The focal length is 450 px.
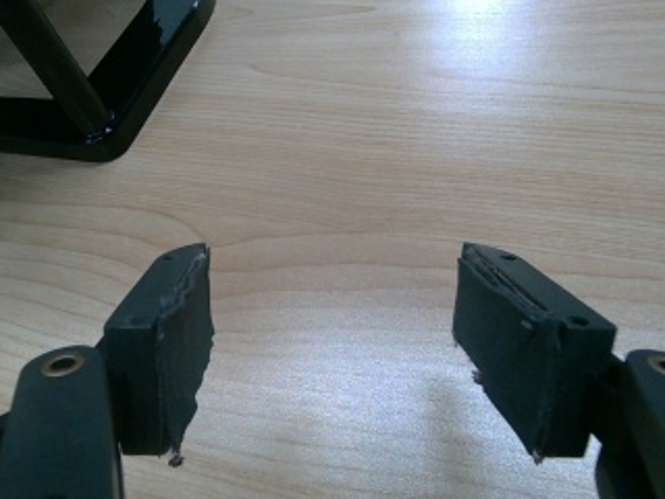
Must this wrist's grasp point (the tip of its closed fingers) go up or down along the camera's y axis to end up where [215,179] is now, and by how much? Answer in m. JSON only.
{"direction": "up", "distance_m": 0.038}

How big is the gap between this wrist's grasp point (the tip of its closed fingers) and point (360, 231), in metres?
0.07

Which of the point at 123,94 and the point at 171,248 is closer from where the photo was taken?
the point at 171,248

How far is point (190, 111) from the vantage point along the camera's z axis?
8.91 inches

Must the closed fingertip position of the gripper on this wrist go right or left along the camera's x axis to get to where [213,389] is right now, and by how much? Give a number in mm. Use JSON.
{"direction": "left", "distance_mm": 39}

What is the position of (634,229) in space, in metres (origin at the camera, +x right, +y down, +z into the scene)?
(0.106, -0.007, 0.167)

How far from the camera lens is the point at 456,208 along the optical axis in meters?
0.18

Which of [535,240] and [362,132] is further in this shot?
[362,132]

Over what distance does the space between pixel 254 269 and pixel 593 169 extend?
0.447ft

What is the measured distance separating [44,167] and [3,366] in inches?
4.11

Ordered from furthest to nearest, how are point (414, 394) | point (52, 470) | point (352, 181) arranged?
point (352, 181) > point (414, 394) > point (52, 470)

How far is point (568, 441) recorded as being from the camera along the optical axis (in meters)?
0.07

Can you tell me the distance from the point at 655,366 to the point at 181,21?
0.27 meters

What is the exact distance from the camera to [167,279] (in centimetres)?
8.1

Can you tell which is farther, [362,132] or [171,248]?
[362,132]

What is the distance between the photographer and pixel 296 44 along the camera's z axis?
246 millimetres

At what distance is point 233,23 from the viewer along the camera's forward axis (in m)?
0.26

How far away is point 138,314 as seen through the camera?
0.07m

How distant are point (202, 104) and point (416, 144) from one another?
0.364 ft

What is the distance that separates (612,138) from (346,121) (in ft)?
0.36

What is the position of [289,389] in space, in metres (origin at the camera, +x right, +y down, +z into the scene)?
(-0.014, 0.046, 0.147)

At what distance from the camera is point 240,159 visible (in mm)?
205

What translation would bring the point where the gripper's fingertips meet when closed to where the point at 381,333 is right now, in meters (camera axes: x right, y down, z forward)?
(0.017, 0.022, 0.042)

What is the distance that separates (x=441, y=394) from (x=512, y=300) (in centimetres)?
7.3

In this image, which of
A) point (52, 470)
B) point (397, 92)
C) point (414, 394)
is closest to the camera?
point (52, 470)

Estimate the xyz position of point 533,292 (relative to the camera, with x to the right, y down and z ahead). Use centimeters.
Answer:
(3.4, 0.7, 7.9)

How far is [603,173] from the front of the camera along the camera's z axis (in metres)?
0.18
